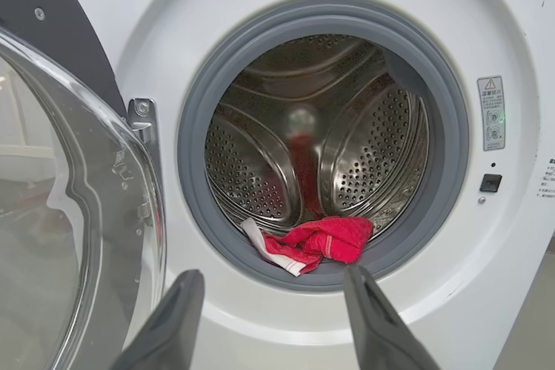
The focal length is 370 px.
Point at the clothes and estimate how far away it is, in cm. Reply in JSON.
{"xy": [314, 241], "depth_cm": 49.3}
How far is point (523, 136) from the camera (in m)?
0.385
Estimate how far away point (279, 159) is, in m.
0.715
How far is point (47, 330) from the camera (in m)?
0.270
